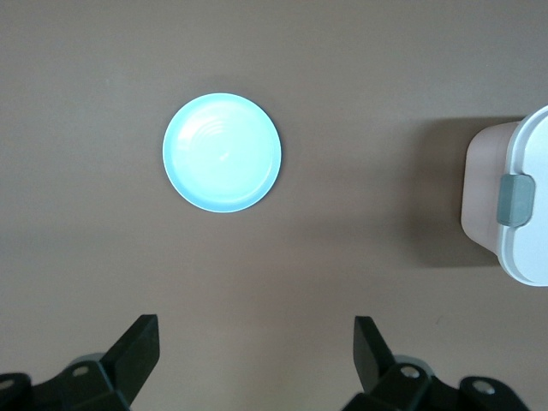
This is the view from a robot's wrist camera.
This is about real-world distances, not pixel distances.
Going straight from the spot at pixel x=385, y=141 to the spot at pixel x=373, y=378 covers 47.9 centimetres.
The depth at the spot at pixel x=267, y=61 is 51.3 centimetres.
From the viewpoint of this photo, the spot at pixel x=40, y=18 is 49.1 centimetres away.
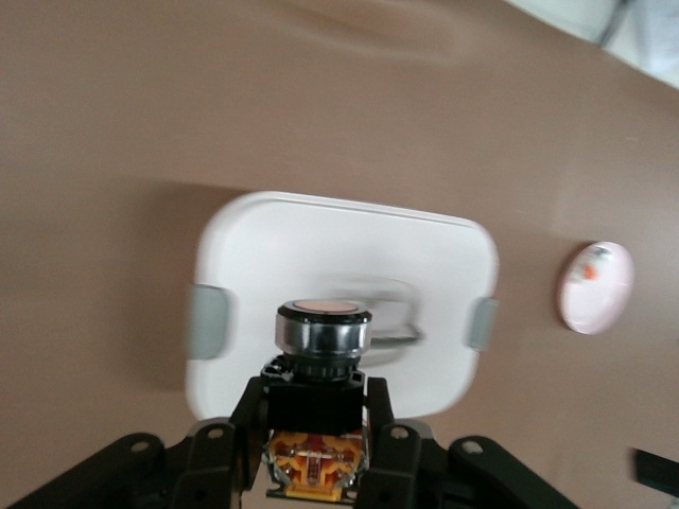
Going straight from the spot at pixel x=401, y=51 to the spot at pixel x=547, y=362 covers 62.8 centimetres.
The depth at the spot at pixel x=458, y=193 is 62.0 centimetres.
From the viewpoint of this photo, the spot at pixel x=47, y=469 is 46.7 centimetres away.
